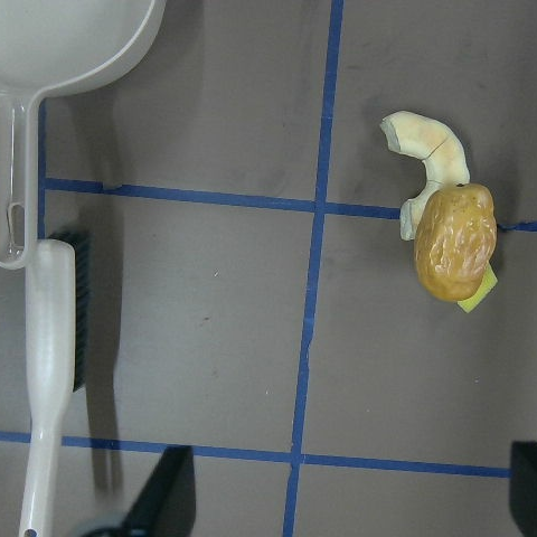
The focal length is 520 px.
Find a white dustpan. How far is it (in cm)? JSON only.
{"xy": [20, 50], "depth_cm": 42.5}
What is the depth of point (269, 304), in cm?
46.6
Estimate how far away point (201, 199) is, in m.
0.45
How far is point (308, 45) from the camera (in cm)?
43.2
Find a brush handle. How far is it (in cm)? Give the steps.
Pixel: (49, 274)
Endpoints: (28, 388), (72, 389)
Apparent size = √((72 - 28)² + (389 - 388)²) = 44 px
Actual size ≈ 3.4 cm
Depth = focal length · actual size / apparent size = 520 · 3.4 / 44 = 40.2 cm
